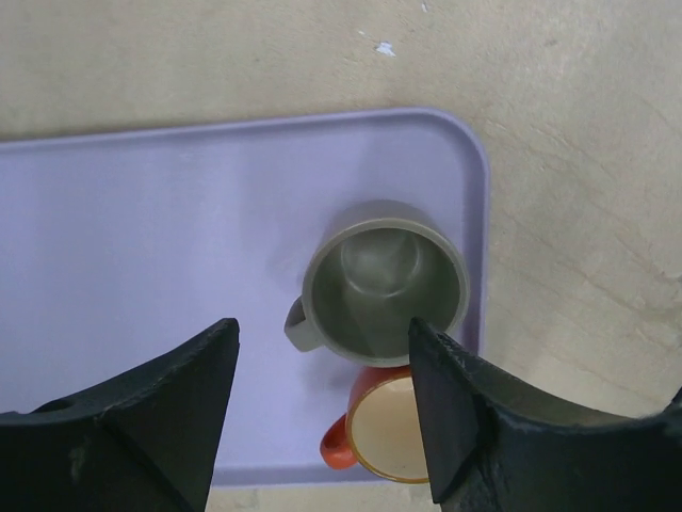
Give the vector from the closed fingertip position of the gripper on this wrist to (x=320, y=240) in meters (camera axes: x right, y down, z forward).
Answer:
(-0.005, -0.035, 0.066)

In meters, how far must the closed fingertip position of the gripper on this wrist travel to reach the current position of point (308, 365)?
0.103

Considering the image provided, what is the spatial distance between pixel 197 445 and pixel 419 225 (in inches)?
4.03

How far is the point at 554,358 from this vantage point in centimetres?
24.0

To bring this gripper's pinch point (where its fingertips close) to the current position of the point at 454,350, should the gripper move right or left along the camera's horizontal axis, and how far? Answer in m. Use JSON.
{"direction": "right", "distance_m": 0.037}

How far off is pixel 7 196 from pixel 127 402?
0.199 m

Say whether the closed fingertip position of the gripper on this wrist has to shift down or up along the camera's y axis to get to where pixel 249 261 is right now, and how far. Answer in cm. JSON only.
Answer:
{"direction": "up", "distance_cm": 2.4}

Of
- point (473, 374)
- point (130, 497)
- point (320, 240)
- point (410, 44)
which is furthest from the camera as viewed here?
point (320, 240)

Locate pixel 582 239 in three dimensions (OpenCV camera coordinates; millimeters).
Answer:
(123, -10, 214)

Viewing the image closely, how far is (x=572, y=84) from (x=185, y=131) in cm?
18.0

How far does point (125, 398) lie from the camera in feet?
0.257

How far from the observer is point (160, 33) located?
0.185 meters

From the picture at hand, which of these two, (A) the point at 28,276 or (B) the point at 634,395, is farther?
(B) the point at 634,395

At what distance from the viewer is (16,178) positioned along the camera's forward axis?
207 millimetres

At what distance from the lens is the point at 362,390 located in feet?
0.609

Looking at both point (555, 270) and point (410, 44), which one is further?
point (555, 270)

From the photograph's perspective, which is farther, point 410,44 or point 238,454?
point 238,454

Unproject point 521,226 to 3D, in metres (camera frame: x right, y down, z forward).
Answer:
(0.090, -0.017, 0.212)

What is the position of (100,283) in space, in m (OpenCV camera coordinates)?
(-0.136, 0.013, 0.227)

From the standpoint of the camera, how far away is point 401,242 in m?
0.211

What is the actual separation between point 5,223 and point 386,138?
20.3cm

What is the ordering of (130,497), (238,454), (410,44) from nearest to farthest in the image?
(130,497) < (410,44) < (238,454)

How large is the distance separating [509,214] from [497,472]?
0.164m

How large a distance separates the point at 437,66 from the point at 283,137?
77mm

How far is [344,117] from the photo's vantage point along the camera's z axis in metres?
0.188

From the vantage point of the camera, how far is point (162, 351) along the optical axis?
0.242 m

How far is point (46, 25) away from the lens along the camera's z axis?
18.5cm
